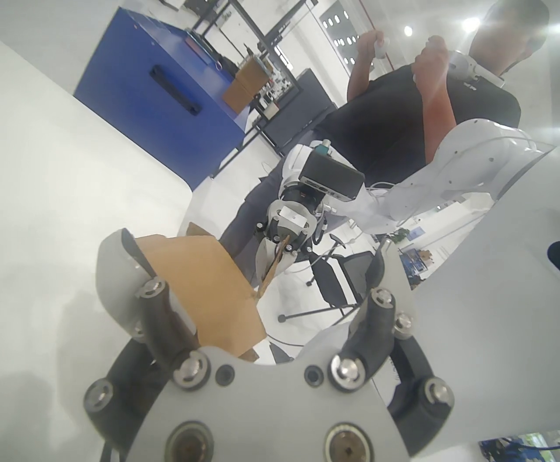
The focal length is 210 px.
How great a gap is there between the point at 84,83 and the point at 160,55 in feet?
0.716

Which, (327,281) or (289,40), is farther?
(289,40)

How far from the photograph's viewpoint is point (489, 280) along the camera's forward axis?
0.227 meters

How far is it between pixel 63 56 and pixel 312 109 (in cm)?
399.7

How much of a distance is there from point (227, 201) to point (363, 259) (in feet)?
4.838

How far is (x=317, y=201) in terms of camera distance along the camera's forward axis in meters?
0.332

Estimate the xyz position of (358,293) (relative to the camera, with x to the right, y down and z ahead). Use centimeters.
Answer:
(74.2, 53.9, 179.3)

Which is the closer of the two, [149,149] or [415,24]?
[149,149]

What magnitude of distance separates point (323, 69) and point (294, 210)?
5966 mm

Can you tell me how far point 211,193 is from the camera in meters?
2.016

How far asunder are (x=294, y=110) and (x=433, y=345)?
488.7 centimetres

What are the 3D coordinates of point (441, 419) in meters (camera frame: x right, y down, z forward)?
(0.051, 0.057, 0.057)

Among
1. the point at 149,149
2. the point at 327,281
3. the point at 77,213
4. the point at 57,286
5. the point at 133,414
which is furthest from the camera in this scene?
the point at 327,281

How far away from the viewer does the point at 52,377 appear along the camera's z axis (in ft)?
0.654

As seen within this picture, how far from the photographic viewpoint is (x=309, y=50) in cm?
453.1

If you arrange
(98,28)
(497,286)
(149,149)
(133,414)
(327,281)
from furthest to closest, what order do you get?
(98,28), (327,281), (149,149), (497,286), (133,414)

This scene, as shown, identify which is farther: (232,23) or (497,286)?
(232,23)

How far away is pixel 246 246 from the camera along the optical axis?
1.046m

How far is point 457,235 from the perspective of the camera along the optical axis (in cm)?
430.3

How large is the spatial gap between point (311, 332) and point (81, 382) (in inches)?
72.55

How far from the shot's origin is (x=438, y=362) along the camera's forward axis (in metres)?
0.249

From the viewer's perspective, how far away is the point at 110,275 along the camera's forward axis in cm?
8.1

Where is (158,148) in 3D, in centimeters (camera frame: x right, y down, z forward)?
(-32.8, -23.7, 59.4)
